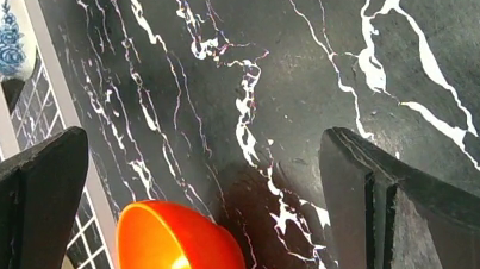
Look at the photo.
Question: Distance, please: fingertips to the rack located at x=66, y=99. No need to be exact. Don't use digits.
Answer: two hundred eighty-five millimetres

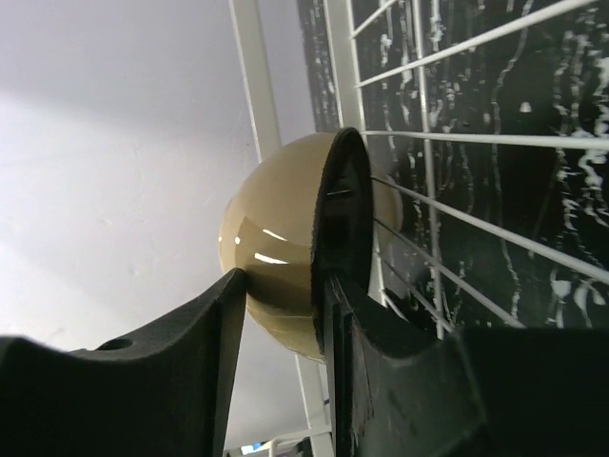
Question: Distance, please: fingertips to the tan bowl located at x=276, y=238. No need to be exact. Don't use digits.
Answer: seventeen millimetres

